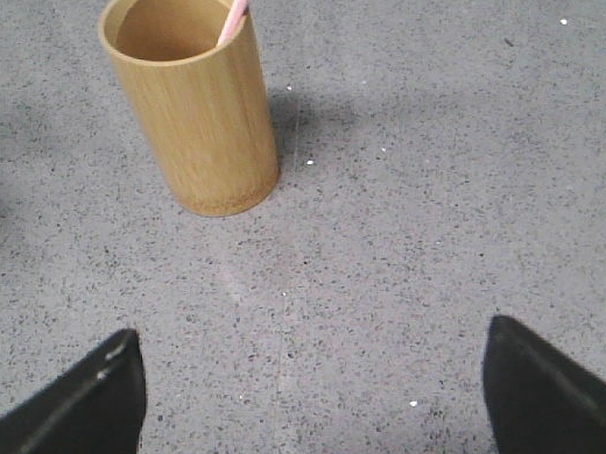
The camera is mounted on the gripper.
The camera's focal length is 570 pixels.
**Report the depth value at the bamboo cylinder at [199, 96].**
Roughly 0.295m.

**Which one is closer up, the spot at pixel [589, 45] or the spot at pixel [244, 377]?**
The spot at pixel [244, 377], I think.

**I'd like the distance from the camera to the spot at pixel [458, 312].**
Looks like 0.332m.

**Which is the far one, the spot at pixel [368, 349] or the spot at pixel [501, 106]?**
Looks like the spot at pixel [501, 106].

